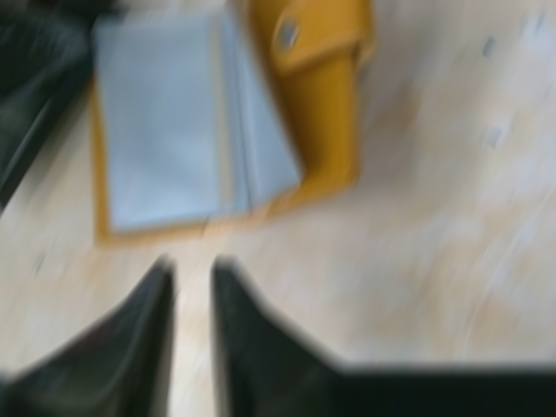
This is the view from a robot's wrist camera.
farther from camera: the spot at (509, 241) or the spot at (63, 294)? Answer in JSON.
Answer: {"result": "spot at (63, 294)"}
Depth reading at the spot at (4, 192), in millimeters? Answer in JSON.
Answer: {"result_mm": 266}
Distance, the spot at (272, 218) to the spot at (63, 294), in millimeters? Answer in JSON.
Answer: {"result_mm": 121}
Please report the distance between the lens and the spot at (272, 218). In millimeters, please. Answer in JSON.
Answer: {"result_mm": 241}
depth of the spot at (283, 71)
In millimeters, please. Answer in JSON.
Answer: {"result_mm": 201}
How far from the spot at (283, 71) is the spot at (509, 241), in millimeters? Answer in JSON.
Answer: {"result_mm": 100}
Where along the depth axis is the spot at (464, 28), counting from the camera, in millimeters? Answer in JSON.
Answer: {"result_mm": 224}
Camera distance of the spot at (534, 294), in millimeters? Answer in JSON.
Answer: {"result_mm": 206}
